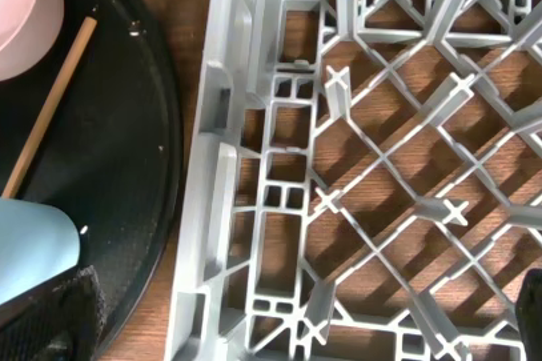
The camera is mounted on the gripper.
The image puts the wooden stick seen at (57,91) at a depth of two hundred ninety-eight millimetres.
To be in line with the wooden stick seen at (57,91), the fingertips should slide one hundred seventy-two millimetres left.
